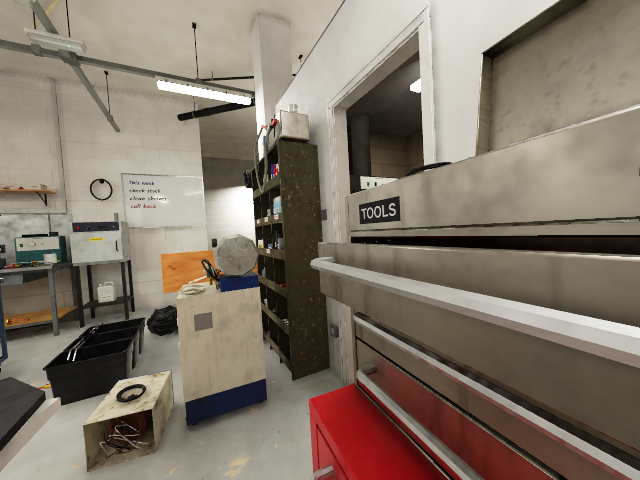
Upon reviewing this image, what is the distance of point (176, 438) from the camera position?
1433mm

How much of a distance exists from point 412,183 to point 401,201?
26 mm

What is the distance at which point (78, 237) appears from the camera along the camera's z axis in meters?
3.38

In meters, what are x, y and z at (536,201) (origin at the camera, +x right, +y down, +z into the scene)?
(0.152, -0.027, 0.176)

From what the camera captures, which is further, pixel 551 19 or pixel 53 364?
pixel 53 364

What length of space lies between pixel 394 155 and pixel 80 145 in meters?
4.73

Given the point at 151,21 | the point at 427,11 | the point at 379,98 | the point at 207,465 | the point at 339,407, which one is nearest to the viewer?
the point at 339,407

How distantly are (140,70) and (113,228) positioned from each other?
84.88 inches

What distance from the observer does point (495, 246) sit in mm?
440

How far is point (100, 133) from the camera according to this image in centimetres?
391.6

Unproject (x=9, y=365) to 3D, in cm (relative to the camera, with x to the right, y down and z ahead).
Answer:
(-303.2, 122.6, 244.5)

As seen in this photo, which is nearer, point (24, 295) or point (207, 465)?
point (207, 465)

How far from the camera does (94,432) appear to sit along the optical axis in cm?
132.6

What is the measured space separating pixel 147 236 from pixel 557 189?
506.5 centimetres

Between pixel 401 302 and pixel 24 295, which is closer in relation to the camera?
pixel 401 302

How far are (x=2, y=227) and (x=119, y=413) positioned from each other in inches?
160.67

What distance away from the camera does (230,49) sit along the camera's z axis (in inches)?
129.58

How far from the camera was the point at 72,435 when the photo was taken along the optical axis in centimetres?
150.0

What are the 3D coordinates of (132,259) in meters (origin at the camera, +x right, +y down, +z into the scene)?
(-3.080, 0.320, 4.113)

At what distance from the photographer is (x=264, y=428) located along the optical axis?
1.47 meters

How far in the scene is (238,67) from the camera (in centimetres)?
365.3

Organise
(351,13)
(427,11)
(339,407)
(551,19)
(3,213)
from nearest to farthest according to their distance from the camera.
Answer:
(339,407), (551,19), (427,11), (351,13), (3,213)

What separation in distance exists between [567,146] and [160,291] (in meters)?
5.14
